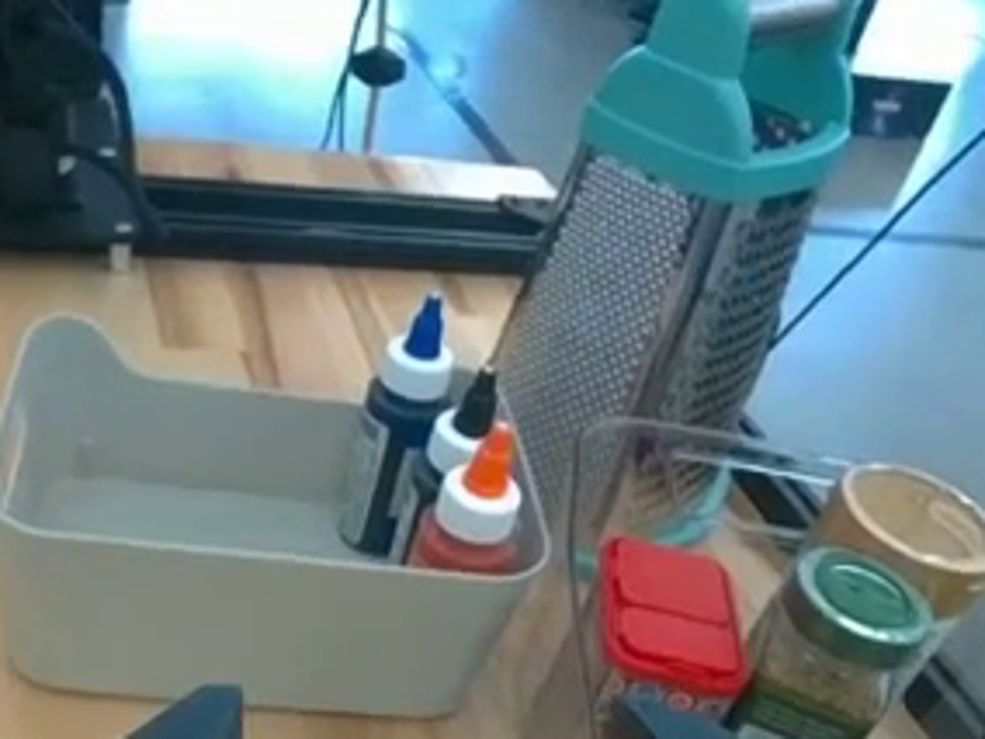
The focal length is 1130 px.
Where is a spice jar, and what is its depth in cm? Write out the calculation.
Location: (841, 633)
Edge pixels: (760, 618), (893, 700)
Size in pixels = √((893 − 760)² + (700 − 618)²) = 156 px
Actual size ≈ 4.8 cm
Depth = focal length × actual size / size in pixels = 1130 × 4.8 / 156 = 34.8 cm
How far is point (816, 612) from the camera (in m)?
0.356
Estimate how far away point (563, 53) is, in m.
4.121
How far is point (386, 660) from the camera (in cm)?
40.5
